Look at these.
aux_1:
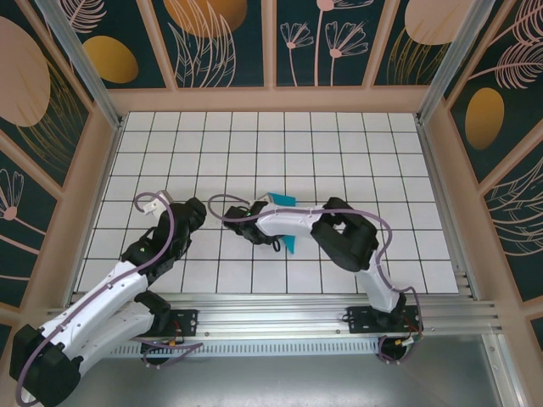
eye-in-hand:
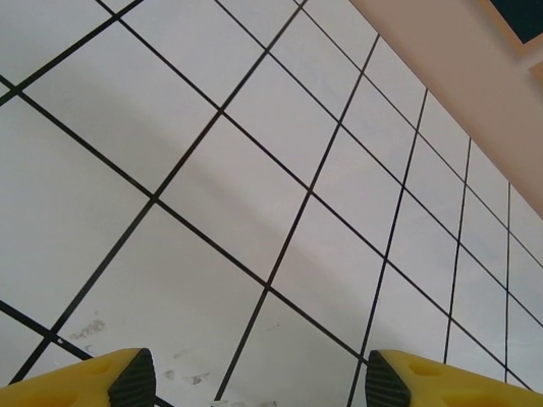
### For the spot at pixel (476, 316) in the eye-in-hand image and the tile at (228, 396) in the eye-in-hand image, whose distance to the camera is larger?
Comparing the tile at (228, 396) in the eye-in-hand image and the spot at pixel (476, 316) in the eye-in-hand image, the more distant object is the spot at pixel (476, 316) in the eye-in-hand image.

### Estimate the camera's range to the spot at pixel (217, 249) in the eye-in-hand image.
The spot at pixel (217, 249) in the eye-in-hand image has a depth from the camera of 27.1 centimeters.

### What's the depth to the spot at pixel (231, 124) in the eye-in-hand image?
The spot at pixel (231, 124) in the eye-in-hand image lies at roughly 32.1 centimeters from the camera.

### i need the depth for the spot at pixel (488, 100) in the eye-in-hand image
From where the picture was taken, the spot at pixel (488, 100) in the eye-in-hand image is about 55.6 centimeters away.

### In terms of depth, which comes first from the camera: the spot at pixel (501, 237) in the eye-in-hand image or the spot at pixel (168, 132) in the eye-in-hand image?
Between the spot at pixel (501, 237) in the eye-in-hand image and the spot at pixel (168, 132) in the eye-in-hand image, the one that comes first in depth is the spot at pixel (168, 132) in the eye-in-hand image.

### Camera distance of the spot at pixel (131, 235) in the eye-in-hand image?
The estimated depth of the spot at pixel (131, 235) in the eye-in-hand image from the camera is 23.9 centimeters.

